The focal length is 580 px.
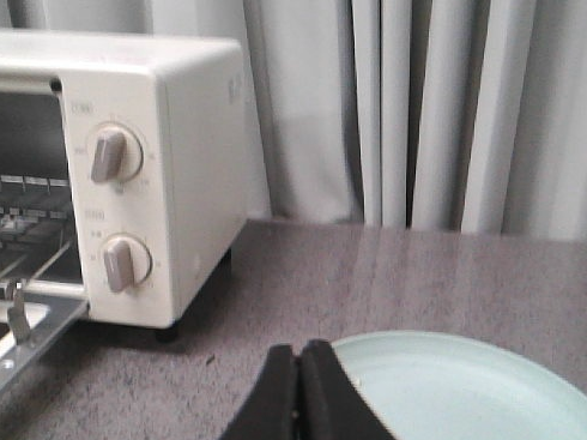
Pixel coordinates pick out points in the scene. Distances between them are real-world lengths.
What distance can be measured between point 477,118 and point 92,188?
434 millimetres

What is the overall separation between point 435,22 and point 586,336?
1.164ft

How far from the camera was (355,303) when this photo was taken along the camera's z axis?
51.7 centimetres

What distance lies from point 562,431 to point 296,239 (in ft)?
1.160

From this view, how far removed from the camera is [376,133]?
0.676 meters

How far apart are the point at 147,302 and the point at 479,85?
0.436m

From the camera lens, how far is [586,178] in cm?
65.2

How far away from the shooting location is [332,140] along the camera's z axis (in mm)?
699

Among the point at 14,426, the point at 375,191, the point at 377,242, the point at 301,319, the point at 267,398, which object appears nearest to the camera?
the point at 267,398

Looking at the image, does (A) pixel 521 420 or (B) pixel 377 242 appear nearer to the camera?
(A) pixel 521 420

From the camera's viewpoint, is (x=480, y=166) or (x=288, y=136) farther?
(x=288, y=136)

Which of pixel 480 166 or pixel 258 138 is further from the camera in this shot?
pixel 258 138

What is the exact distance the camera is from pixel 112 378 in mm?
410

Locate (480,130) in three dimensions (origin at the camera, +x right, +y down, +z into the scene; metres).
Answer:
(0.208, -0.100, 0.651)

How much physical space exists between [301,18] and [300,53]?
1.46 inches

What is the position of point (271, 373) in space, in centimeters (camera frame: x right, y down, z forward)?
(-0.4, 2.6, 9.8)

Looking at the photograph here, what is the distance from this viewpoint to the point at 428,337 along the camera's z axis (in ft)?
1.364

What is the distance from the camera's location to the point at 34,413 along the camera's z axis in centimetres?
37.5

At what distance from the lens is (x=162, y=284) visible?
408mm

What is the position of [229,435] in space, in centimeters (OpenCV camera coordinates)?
(-0.9, 2.9, 8.0)

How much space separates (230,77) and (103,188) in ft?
0.560

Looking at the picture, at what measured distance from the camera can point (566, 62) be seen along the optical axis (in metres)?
0.626

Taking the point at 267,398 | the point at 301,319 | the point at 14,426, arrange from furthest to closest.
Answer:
the point at 301,319 → the point at 14,426 → the point at 267,398
